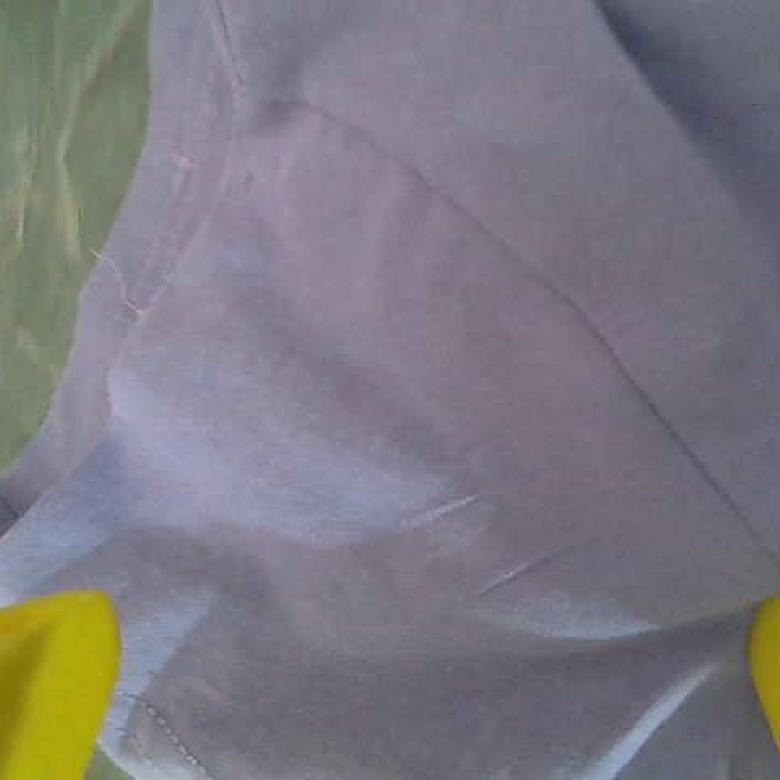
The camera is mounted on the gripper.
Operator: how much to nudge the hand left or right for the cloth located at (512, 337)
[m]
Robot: For the cloth: 0.013 m to the right.
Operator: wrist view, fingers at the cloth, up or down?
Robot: Needs to go up.
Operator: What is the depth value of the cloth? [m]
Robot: About 0.105 m from the camera.
